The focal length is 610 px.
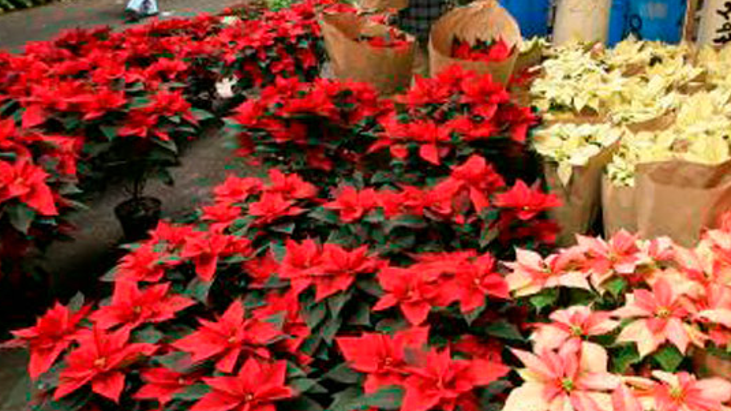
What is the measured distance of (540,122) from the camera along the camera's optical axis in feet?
8.72

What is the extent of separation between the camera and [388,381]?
1.52m

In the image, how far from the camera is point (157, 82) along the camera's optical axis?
323cm

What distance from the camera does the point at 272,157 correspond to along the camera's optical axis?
3.10 meters

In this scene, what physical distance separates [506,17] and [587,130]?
912 mm

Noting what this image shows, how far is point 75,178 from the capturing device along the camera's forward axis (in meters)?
2.63

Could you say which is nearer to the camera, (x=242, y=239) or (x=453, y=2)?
(x=242, y=239)

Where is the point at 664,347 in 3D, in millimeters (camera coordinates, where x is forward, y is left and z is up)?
(1323, -664, -311)

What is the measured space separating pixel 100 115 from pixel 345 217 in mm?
1447

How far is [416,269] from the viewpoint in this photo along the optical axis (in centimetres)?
177

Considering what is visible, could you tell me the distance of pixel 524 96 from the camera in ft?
9.44

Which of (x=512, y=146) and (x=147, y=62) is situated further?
(x=147, y=62)

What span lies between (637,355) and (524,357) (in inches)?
10.5

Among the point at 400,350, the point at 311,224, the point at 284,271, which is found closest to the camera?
the point at 400,350

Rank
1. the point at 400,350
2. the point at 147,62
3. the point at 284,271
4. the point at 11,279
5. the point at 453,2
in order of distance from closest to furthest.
1. the point at 400,350
2. the point at 284,271
3. the point at 11,279
4. the point at 147,62
5. the point at 453,2

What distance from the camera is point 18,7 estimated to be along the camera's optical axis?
9.99 metres

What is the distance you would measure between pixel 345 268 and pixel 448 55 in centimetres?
156

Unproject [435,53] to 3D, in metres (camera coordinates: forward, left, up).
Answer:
(2.93, -0.35, 0.75)

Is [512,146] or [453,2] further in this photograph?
[453,2]

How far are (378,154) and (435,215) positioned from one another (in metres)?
0.87

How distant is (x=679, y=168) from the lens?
177 centimetres

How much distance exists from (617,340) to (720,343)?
0.21m

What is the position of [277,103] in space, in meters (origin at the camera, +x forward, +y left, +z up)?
(2.82, 0.40, 0.48)
